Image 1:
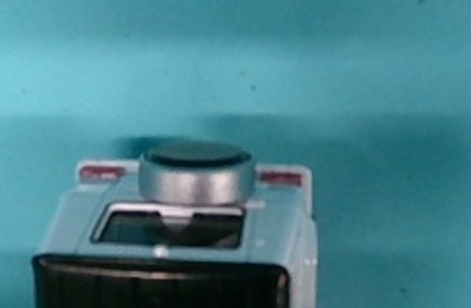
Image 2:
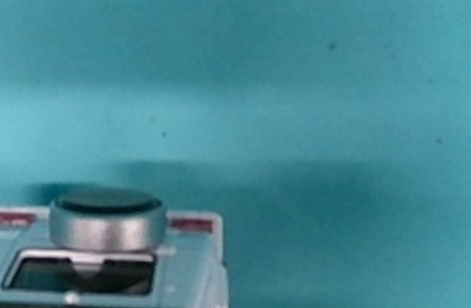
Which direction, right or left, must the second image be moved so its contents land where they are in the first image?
right

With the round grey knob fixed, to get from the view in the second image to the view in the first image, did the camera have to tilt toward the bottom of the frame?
yes

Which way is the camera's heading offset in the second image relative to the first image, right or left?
right

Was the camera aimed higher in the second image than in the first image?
yes

